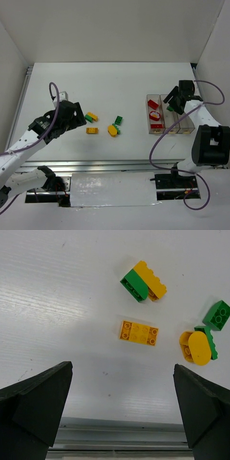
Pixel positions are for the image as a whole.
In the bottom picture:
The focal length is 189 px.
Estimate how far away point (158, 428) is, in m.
0.364
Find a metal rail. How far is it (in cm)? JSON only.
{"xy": [120, 441], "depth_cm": 35.2}
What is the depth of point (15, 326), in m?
0.278
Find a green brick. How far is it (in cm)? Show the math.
Position in the image: (217, 315)
Endpoints: (208, 310), (226, 320)
Apparent span = √((226 − 208)² + (320 − 310)²) = 21 px
Real span ≈ 3.8 cm
Depth = focal length × real span ÷ apparent span = 189 × 3.8 ÷ 21 = 34.2 cm
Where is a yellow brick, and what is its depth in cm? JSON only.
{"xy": [139, 332], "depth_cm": 30.9}
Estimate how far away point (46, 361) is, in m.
0.295
